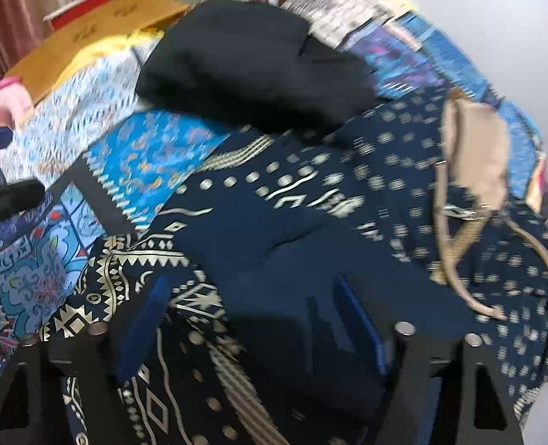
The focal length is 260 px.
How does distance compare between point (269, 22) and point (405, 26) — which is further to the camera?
point (405, 26)

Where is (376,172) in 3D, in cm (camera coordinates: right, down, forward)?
(8.3, -3.9, 19.5)

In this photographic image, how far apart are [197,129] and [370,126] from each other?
7.42 inches

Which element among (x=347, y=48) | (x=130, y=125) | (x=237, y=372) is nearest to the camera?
(x=237, y=372)

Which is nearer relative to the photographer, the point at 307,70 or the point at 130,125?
the point at 307,70

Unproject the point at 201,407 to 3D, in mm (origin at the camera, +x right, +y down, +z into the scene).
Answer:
(-37, 103, 112)

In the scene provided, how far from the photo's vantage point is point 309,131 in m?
0.221

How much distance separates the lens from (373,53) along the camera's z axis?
1.123 ft

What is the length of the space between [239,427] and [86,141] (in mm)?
320

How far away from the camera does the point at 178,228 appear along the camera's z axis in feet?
0.533

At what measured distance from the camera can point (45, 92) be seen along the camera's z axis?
0.319m

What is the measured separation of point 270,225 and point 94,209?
0.609 ft

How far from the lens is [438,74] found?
0.367 metres

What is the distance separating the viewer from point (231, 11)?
26.5 cm

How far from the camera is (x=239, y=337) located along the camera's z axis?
0.420 feet

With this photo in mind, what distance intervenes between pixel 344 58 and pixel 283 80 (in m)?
0.183

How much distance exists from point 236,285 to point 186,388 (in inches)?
2.71

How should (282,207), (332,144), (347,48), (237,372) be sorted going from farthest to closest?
(347,48) > (332,144) > (282,207) > (237,372)

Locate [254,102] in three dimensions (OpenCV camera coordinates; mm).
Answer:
(-17, -111, 221)

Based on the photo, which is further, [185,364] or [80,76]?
[80,76]

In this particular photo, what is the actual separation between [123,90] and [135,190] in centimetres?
16.3

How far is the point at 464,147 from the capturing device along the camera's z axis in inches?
7.89

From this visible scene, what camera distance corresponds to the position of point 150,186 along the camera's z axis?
23.5 cm
